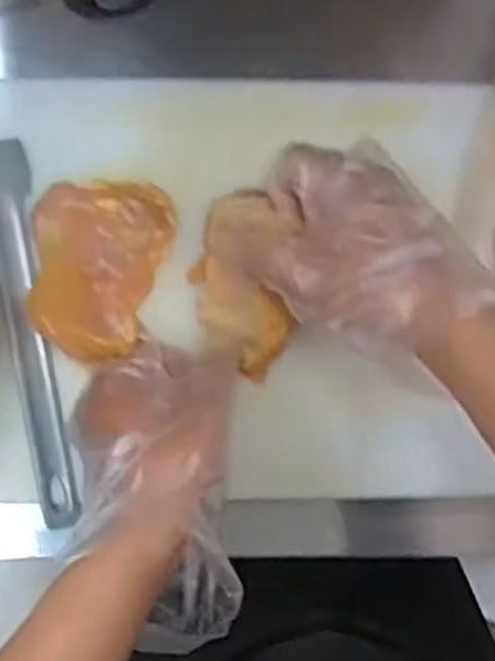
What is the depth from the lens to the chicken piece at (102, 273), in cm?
48.9
